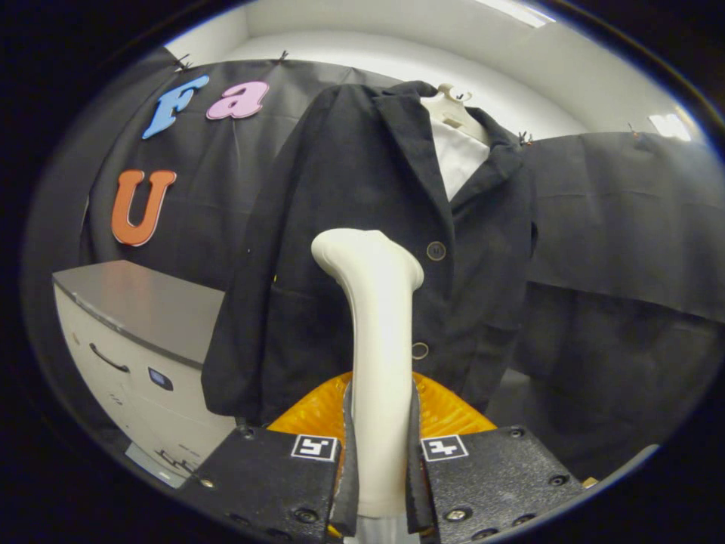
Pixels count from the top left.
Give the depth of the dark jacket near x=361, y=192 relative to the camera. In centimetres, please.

23.9

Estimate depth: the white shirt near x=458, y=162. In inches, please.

11.1

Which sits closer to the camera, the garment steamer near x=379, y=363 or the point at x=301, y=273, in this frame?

garment steamer near x=379, y=363

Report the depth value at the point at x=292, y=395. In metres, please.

0.214

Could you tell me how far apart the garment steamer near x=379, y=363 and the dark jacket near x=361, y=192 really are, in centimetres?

19.4

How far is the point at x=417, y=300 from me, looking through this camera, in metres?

0.240

